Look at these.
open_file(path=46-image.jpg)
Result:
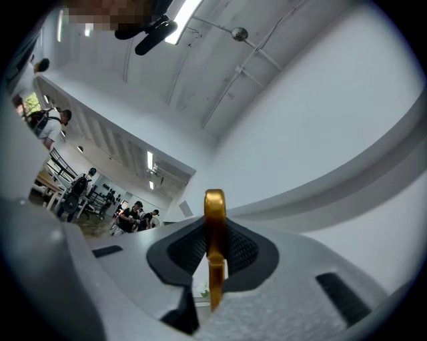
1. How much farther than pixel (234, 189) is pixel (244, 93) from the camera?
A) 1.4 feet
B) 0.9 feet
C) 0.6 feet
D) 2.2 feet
D)
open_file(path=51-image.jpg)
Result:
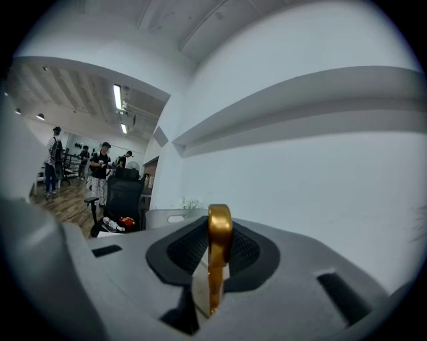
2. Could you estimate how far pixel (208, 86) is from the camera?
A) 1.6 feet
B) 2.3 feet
B)
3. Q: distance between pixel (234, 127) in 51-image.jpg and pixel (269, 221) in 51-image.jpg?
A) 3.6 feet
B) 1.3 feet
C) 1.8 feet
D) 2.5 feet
C)
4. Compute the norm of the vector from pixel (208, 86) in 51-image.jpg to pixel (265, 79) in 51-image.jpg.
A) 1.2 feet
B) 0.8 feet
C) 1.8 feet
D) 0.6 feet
C)
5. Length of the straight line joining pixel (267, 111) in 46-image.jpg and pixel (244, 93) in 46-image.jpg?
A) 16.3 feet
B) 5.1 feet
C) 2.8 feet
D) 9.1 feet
C)
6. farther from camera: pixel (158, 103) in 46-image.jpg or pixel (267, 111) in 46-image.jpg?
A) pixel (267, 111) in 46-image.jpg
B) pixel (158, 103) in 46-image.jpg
B)
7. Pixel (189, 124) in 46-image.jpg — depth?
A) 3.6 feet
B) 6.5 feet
B)
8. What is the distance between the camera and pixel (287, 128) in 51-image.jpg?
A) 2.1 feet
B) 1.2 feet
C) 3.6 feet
B)
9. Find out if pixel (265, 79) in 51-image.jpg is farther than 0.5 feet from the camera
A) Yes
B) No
A)
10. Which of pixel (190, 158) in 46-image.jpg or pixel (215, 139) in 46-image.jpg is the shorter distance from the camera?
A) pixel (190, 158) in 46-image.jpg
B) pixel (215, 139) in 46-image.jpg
A)
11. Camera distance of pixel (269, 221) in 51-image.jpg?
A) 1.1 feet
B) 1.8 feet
A)
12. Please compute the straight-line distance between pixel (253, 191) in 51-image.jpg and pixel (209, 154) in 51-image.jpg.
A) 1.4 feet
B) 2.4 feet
A)
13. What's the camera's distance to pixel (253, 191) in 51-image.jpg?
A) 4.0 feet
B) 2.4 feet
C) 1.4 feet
C)
